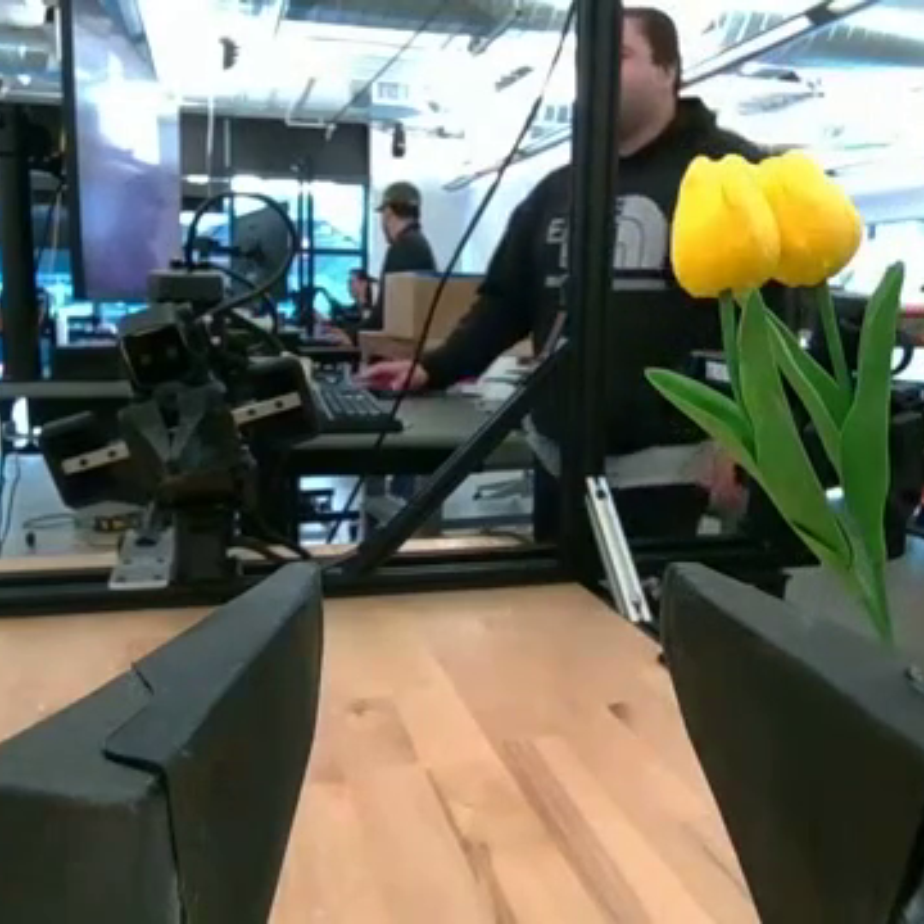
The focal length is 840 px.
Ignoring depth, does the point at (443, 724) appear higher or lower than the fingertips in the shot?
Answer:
lower
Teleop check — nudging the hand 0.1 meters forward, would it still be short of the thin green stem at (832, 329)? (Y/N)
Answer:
Y
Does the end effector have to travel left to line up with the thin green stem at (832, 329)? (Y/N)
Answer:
N
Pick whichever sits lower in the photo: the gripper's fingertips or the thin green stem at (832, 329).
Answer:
the gripper's fingertips
